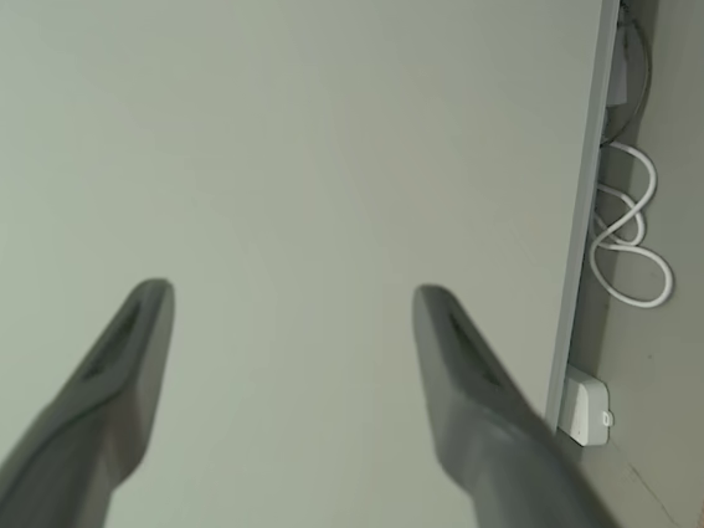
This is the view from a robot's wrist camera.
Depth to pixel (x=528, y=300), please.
Approx. 804 millimetres.

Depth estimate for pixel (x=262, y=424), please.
Approx. 808 millimetres.

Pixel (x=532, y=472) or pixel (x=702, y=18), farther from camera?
Pixel (x=702, y=18).

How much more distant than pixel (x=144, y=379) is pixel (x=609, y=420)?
Approx. 792 millimetres.

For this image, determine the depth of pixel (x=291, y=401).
Approx. 801 millimetres.

